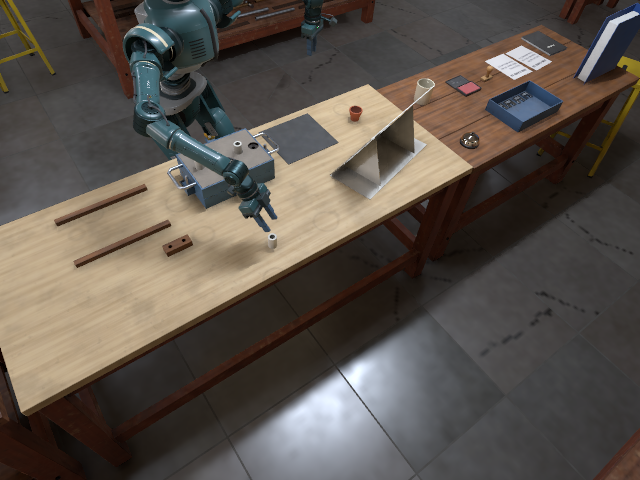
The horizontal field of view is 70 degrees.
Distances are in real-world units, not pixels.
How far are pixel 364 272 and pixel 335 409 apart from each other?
75.3 centimetres

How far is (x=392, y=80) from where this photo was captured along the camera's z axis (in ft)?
11.85

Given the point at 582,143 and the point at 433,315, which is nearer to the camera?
the point at 433,315

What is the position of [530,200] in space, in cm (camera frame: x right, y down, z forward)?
(133.2, -25.0, 287.3)

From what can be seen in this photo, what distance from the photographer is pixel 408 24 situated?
4187 mm

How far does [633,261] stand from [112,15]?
11.373 feet

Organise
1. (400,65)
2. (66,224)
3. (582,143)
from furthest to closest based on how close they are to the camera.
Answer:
1. (400,65)
2. (582,143)
3. (66,224)

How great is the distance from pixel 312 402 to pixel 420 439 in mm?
489

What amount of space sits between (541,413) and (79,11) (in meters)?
4.14

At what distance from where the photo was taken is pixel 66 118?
3110mm

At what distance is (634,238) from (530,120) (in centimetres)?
126.9

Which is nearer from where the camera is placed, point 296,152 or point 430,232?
point 296,152

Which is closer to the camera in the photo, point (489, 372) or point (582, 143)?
point (489, 372)

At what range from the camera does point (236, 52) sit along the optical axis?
3736mm

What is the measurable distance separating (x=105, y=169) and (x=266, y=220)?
171.7 centimetres

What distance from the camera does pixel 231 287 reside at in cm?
143.5

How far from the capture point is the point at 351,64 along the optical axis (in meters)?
3.72

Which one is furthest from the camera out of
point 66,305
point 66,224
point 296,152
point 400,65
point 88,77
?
point 400,65

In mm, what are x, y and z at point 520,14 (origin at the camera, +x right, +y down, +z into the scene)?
(1959, -2204, 4435)

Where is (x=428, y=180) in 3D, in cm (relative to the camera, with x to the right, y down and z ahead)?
(42.6, -23.4, 178.2)

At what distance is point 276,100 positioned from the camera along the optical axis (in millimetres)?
3367

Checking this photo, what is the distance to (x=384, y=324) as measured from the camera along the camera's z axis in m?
2.28

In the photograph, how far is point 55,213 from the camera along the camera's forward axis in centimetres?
157.8
